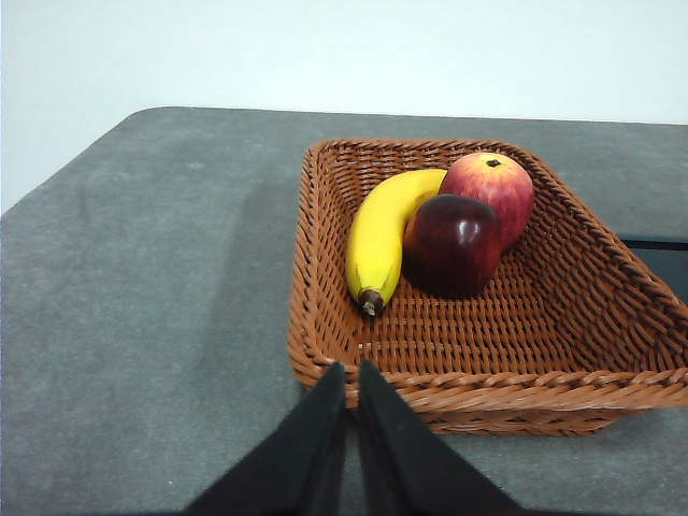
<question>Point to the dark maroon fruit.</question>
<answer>(452, 242)</answer>
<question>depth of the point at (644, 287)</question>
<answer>261 mm</answer>
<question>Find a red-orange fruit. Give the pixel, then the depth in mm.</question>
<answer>(495, 188), 341 mm</answer>
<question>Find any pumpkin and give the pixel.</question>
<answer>can't see any pumpkin</answer>
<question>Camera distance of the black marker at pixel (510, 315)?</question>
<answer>no black marker in view</answer>
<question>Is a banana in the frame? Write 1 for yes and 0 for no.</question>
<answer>1</answer>
